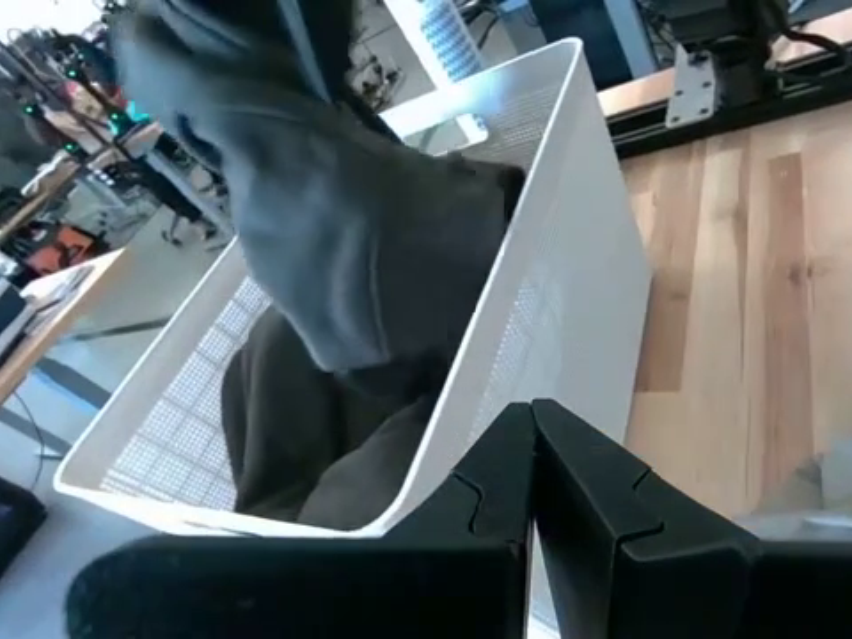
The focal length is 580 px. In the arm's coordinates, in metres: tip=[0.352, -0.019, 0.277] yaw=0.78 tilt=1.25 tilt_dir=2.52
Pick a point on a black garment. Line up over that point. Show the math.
Black garment: pixel (316, 196)
Spot straight below the gripper: below the picture
Error right in the picture ≈ -0.102 m
Error up in the picture ≈ 0.185 m
Picture right, in the arm's axes = (cos(yaw), sin(yaw)) = (cos(0.78), sin(0.78)) = (0.711, 0.703)
Picture up, in the arm's axes = (-sin(yaw), cos(yaw)) = (-0.703, 0.711)
Move = error right × picture right + error up × picture up = -0.102 × (0.711, 0.703) + 0.185 × (-0.703, 0.711) = (-0.203, 0.060) m
Target = tip + move = (0.352, -0.019) + (-0.203, 0.060) = (0.149, 0.041) m
Distance to move = √((-0.203)² + 0.060²) = 0.212 m
Lined up to begin with (within 0.02 m)? 0.212 ≥ 0.02, so no
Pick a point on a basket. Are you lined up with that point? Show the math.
Basket: pixel (515, 338)
Spot straight below the gripper: below the picture
Error right in the picture ≈ -0.044 m
Error up in the picture ≈ 0.146 m
Picture right, in the arm's axes = (cos(yaw), sin(yaw)) = (cos(0.78), sin(0.78)) = (0.711, 0.703)
Picture up, in the arm's axes = (-sin(yaw), cos(yaw)) = (-0.703, 0.711)
Move = error right × picture right + error up × picture up = -0.044 × (0.711, 0.703) + 0.146 × (-0.703, 0.711) = (-0.134, 0.073) m
Target = tip + move = (0.352, -0.019) + (-0.134, 0.073) = (0.218, 0.054) m
Distance to move = √((-0.134)² + 0.073²) = 0.153 m
Lined up (within 0.02 m)? 0.153 ≥ 0.02, so no
